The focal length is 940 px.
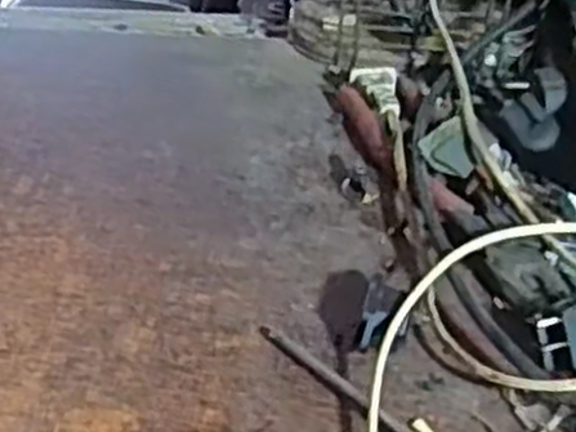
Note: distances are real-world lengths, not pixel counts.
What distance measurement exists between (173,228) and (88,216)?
44 millimetres

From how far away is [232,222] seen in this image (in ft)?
1.555

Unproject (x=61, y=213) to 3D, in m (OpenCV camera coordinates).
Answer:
(-0.115, -0.001, 0.472)

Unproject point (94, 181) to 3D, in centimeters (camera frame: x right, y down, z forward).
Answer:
(-10.2, -1.8, 49.1)

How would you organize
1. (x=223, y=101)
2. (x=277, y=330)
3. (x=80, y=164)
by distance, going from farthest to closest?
1. (x=223, y=101)
2. (x=80, y=164)
3. (x=277, y=330)

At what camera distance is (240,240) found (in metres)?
0.465

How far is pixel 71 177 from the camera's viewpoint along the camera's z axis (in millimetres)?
493

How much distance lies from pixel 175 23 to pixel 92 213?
8.29 inches

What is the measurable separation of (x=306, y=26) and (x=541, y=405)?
1.006 feet

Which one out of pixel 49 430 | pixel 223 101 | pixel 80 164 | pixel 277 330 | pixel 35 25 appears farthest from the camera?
pixel 35 25

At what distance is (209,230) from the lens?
0.469 meters

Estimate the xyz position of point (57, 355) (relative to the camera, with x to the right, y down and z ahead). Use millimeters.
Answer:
(-100, 61, 405)

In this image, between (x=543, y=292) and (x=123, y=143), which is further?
(x=123, y=143)

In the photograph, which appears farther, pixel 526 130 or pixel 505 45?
pixel 505 45

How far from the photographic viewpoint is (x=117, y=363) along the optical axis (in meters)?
0.404

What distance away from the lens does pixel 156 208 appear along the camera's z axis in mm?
478

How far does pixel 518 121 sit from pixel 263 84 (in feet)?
0.492

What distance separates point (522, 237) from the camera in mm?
455

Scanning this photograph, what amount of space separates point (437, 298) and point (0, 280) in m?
0.203

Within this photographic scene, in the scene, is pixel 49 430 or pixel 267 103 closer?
pixel 49 430

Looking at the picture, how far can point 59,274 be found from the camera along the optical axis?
442mm

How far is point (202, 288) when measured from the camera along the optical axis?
439mm
